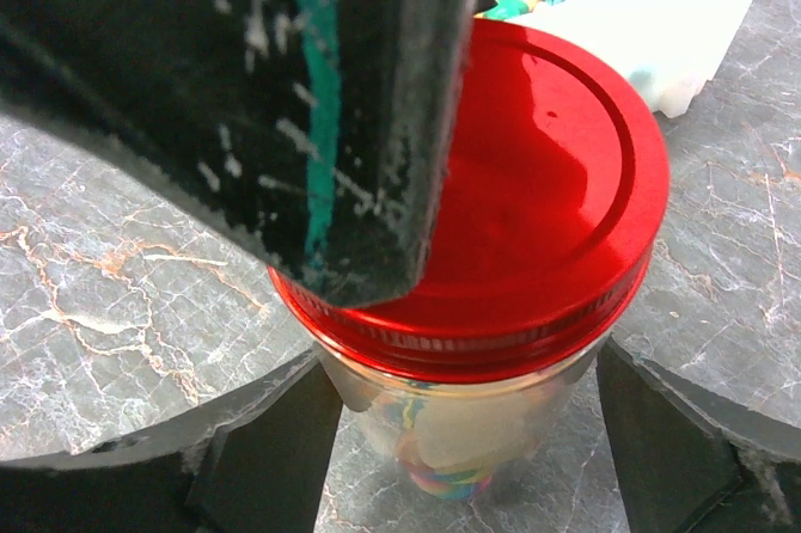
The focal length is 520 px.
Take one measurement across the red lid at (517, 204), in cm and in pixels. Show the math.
Actual size ≈ 6.1 cm
Endpoints: (382, 369), (622, 77)
Apparent size = √((622 - 382)² + (369 - 77)²) = 378 px
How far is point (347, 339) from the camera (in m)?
0.076
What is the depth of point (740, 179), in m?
0.243
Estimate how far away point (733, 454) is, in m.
0.070
